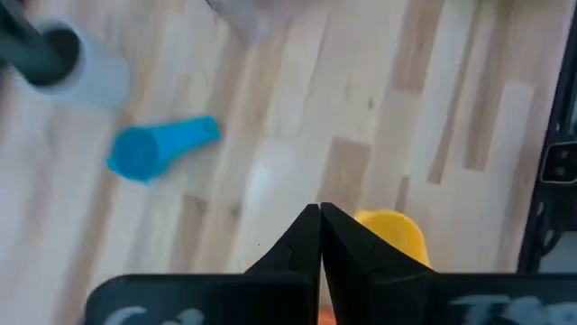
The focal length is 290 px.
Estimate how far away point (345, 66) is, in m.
0.363
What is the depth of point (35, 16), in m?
0.425
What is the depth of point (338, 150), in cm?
35.6
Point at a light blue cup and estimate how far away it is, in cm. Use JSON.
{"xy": [149, 145], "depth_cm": 36.7}
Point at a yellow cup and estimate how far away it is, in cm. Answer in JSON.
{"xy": [388, 222], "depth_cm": 30.7}
